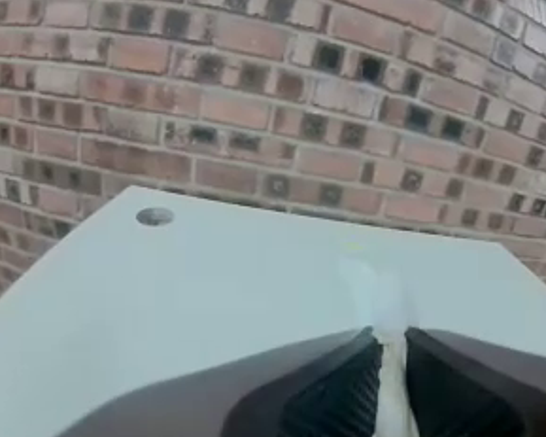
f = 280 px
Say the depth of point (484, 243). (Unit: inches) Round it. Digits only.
21
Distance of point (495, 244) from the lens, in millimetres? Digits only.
518
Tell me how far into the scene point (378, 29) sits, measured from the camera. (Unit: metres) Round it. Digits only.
0.39
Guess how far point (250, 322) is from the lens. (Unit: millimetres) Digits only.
312
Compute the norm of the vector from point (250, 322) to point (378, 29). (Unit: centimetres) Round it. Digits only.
47
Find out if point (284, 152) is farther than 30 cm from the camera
yes
